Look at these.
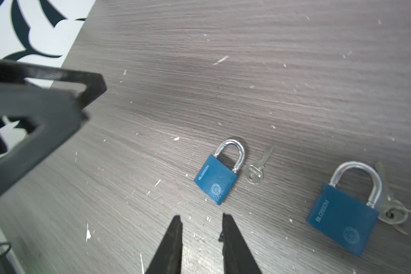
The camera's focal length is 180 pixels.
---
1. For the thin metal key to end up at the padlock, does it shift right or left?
Right.
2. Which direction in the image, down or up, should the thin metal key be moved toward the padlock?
Down.
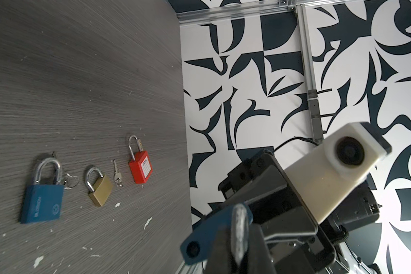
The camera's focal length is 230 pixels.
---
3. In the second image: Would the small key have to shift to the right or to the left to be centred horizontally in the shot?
Right.
